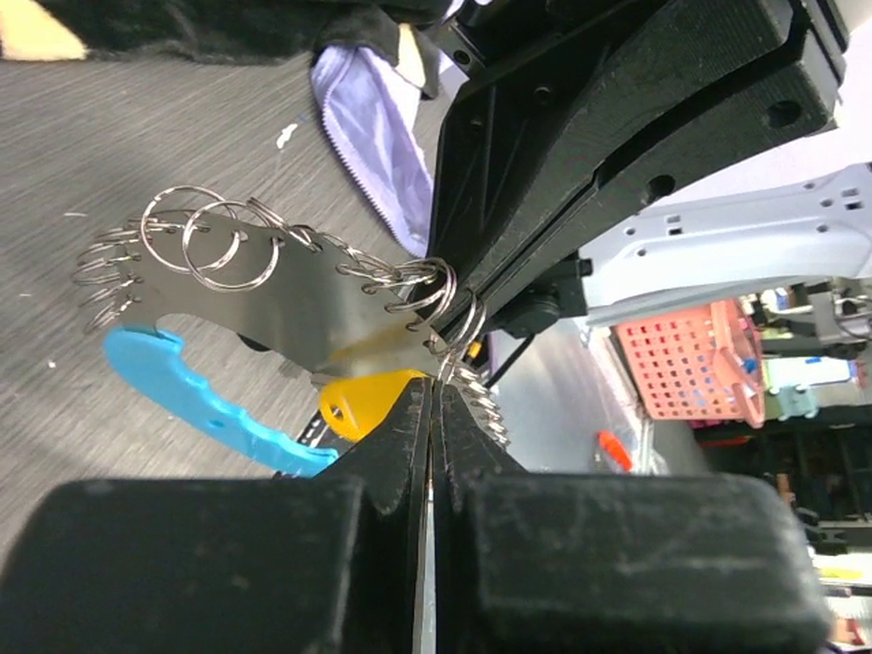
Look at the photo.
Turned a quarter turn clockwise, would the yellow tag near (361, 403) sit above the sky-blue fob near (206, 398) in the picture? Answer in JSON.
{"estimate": "no"}
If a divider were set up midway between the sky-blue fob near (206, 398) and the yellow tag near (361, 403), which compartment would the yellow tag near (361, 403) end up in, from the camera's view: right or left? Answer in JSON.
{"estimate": "right"}
